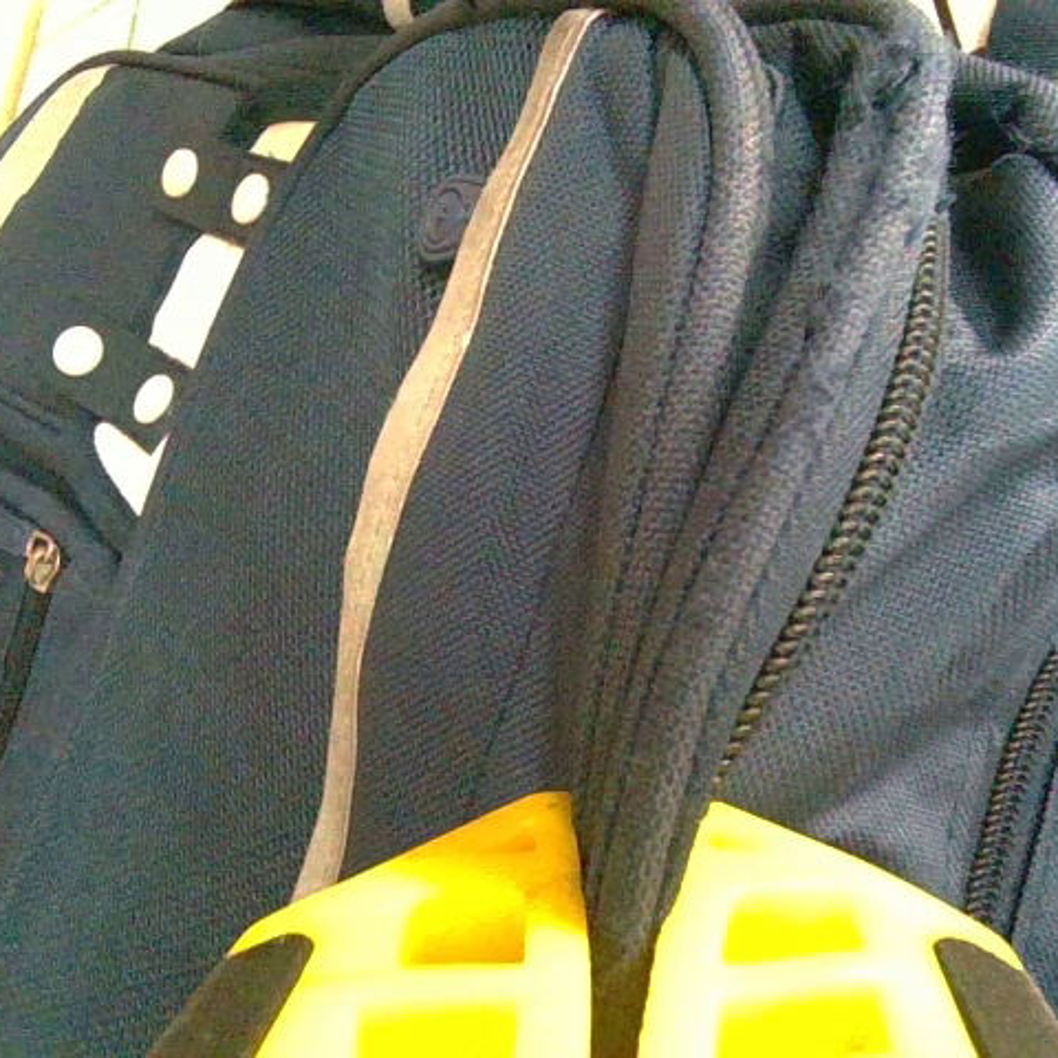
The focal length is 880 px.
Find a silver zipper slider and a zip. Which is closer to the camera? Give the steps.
Silver zipper slider: at (45, 556), depth ≈ 23.5 cm
Zip: at (785, 655), depth ≈ 7.6 cm
Comparison: 7.6 < 23.5
Answer: zip
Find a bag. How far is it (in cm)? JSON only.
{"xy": [790, 441], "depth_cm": 7.6}
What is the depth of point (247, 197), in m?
0.234
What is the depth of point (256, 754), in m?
0.161
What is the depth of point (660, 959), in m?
0.062
